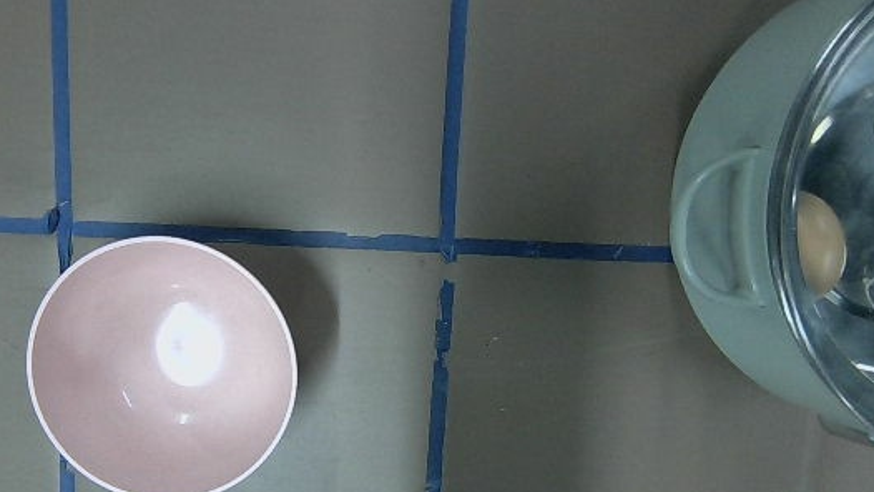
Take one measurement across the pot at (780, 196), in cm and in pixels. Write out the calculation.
Actual span ≈ 19.6 cm
Opposite edges: (780, 14), (780, 394)
Apparent span = 394 - 14 = 380 px
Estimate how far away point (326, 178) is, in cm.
47.2
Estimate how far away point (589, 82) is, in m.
0.458
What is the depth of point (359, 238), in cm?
47.7
